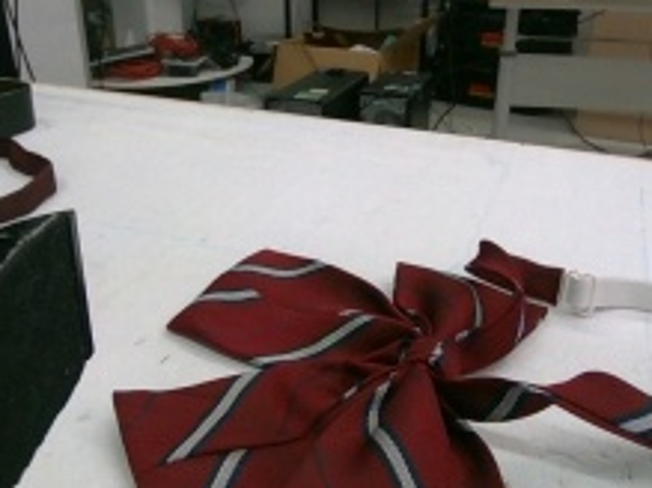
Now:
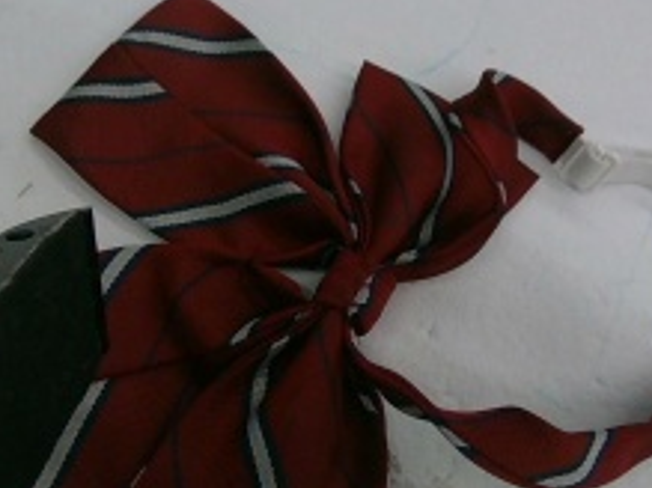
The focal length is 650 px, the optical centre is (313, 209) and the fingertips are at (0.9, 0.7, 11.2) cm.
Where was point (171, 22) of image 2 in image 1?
[258, 262]
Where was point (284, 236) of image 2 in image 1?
[368, 350]
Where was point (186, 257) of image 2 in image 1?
[295, 369]
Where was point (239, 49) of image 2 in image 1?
[309, 269]
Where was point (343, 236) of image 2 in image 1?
[412, 333]
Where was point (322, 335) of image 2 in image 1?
[415, 376]
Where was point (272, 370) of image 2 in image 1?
[381, 408]
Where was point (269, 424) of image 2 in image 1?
[393, 430]
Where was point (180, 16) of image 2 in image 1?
[264, 260]
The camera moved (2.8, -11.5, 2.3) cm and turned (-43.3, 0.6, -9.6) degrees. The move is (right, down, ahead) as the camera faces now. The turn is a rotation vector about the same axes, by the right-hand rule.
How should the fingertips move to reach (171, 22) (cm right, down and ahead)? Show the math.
Match in image 1: (258, 262)
Lens distortion: small
Without the rotation = (258, 262) rotated by (43.3, -0.6, 9.6) degrees = (275, -324)
Disparity in y = -324 - 22 = -346 px
Pixels from centre = -324 - 209 = -533 px
Depth = (focal length * move down - pixels from centre * move ahead) / disparity = (650 * (-11.5) - (-533) * 2.3) / (-346) = (-7475 - (-1225.9)) / (-346) = -6249.1 / (-346) = 18.1 cm
Right of the camera = (x - centre x) * depth / focal length = (171 - 313) * 18.1 / 650 = -4.0 cm
Down from the camera = (y - centre y) * depth / focal length = (22 - 209) * 18.1 / 650 = -5.2 cm
Offset = (right, down, depth) - fingertips = (-4.0, -5.2, 18.1) - (0.9, 0.7, 11.2) = (-4.9, -5.9, 6.9) cm
Between the fingers? no
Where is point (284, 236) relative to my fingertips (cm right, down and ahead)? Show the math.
Match in image 1: (368, 350)
Lens distortion: small
Without the rotation = (368, 350) rotated by (43.3, -0.6, 9.6) degrees = (387, -171)
Disparity in y = -171 - 236 = -407 px
Pixels from centre = -171 - 209 = -380 px
Depth = (focal length * move down - pixels from centre * move ahead) / disparity = (650 * (-11.5) - (-380) * 2.3) / (-407) = (-7475 - (-874)) / (-407) = -6601 / (-407) = 16.2 cm
Right of the camera = (x - centre x) * depth / focal length = (284 - 313) * 16.2 / 650 = -0.7 cm
Down from the camera = (y - centre y) * depth / focal length = (236 - 209) * 16.2 / 650 = 0.7 cm
Offset = (right, down, depth) - fingertips = (-0.7, 0.7, 16.2) - (0.9, 0.7, 11.2) = (-1.6, 0.0, 5.0) cm
Between the fingers? no
